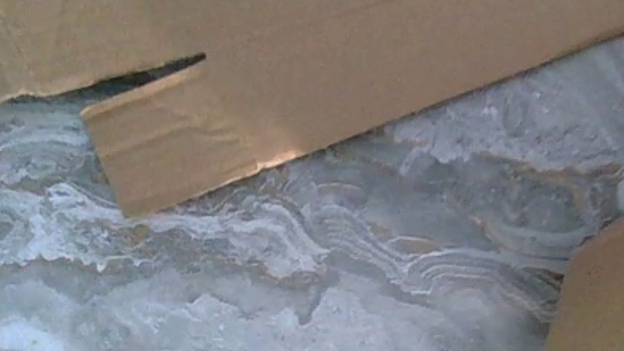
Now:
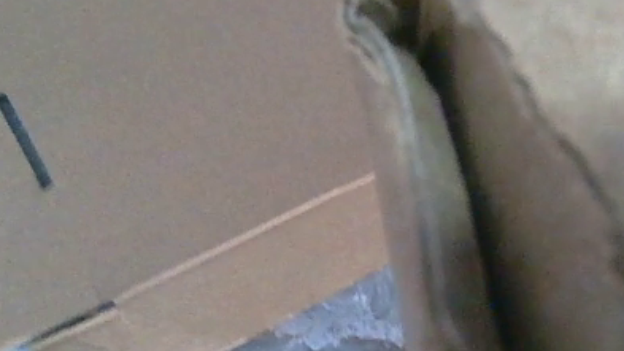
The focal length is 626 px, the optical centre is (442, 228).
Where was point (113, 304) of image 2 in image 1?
[203, 56]
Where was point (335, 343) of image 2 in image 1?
[466, 158]
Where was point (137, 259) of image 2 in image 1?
[234, 14]
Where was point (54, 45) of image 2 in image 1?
out of view
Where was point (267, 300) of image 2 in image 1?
[389, 88]
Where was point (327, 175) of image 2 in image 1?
out of view
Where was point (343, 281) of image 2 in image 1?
[474, 83]
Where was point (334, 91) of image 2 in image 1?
out of view
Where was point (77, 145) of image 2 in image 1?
out of view
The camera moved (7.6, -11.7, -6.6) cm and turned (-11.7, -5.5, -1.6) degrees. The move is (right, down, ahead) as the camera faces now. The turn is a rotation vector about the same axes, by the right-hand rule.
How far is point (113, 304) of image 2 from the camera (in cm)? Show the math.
Match in image 1: (203, 56)
Lens distortion: small
Without the rotation = (203, 56) rotated by (11.7, 5.5, 1.6) degrees = (260, -90)
Shift in y = -90 - 304 = -394 px
Pixels from centre = -90 - 228 = -318 px
Depth = (focal length * move down - pixels from centre * move ahead) / shift = (626 * (-11.7) - (-318) * (-6.6)) / (-394) = (-7324.2 - 2098.8) / (-394) = -9423 / (-394) = 23.9 cm
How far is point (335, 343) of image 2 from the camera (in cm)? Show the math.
Match in image 1: (466, 158)
Lens distortion: small
Without the rotation = (466, 158) rotated by (11.7, 5.5, 1.6) degrees = (533, 24)
Shift in y = 24 - 343 = -319 px
Pixels from centre = 24 - 228 = -204 px
Depth = (focal length * move down - pixels from centre * move ahead) / shift = (626 * (-11.7) - (-204) * (-6.6)) / (-319) = (-7324.2 - 1346.4) / (-319) = -8670.6 / (-319) = 27.2 cm
